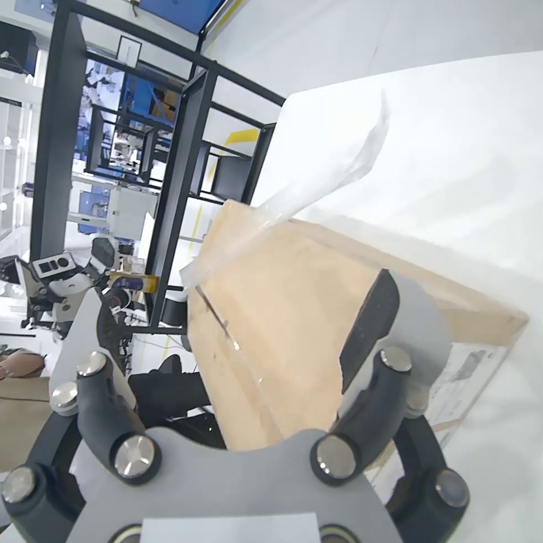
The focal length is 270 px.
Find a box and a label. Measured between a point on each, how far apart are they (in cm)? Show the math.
Box: at (272, 319), depth: about 22.6 cm
Label: at (274, 534), depth: about 4.9 cm
Gap across the image: about 1.5 cm
Depth gap = 22.6 - 4.9 = 17.7 cm
Total distance = sqrt(gap across the image^2 + depth gap^2) = sqrt(1.5^2 + 17.7^2) = 17.8 cm
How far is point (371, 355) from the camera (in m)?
0.07
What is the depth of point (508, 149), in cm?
22.3
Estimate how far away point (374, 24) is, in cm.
115.0
